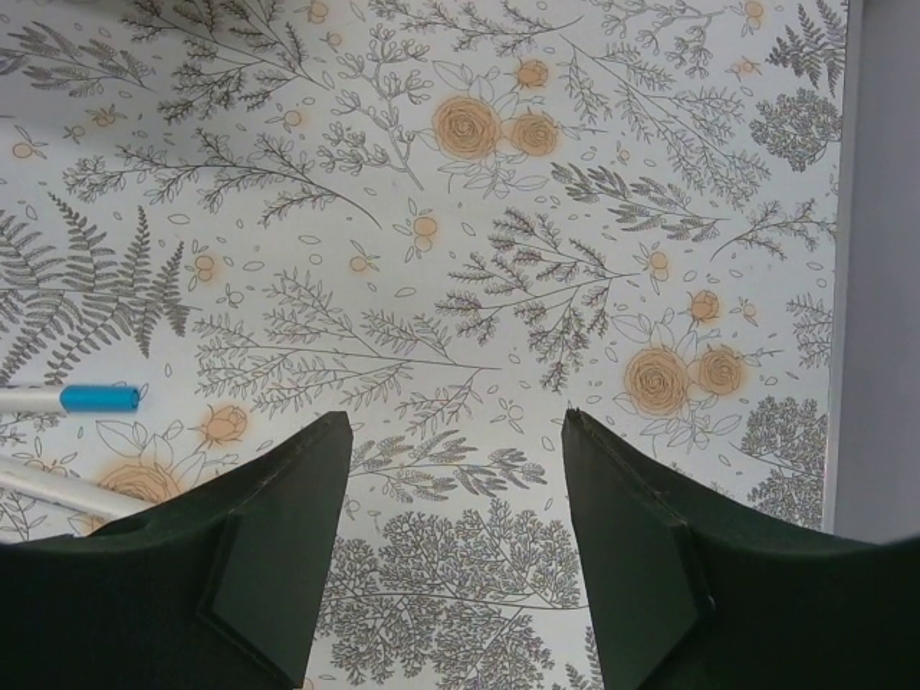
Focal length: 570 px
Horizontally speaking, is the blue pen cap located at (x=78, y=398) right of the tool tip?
no

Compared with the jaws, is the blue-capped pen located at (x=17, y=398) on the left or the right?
left

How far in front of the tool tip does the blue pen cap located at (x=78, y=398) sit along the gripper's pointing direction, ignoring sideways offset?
6.9 centimetres

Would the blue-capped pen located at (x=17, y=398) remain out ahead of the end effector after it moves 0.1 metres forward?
no

